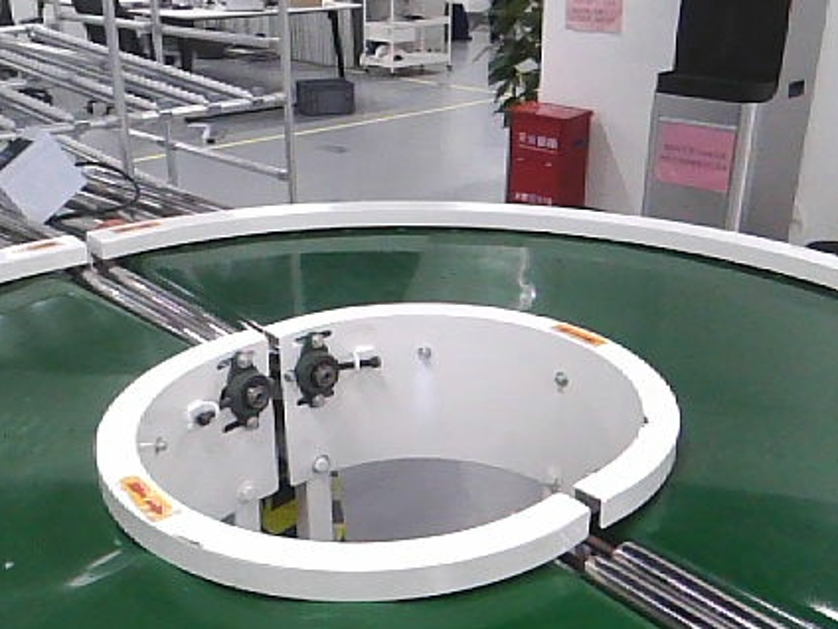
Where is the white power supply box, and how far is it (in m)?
(38, 173), 2.005 m
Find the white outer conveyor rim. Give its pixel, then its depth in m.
(522, 226), 1.795 m
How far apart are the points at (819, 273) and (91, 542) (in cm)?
117.9
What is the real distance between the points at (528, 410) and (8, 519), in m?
0.677
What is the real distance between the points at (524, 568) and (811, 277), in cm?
94.2
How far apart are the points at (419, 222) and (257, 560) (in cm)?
112.2
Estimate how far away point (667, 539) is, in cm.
92.4
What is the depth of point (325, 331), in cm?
131.0
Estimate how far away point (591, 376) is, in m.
1.225
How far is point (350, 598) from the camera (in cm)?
81.6
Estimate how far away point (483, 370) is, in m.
1.348
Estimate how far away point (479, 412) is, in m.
1.379
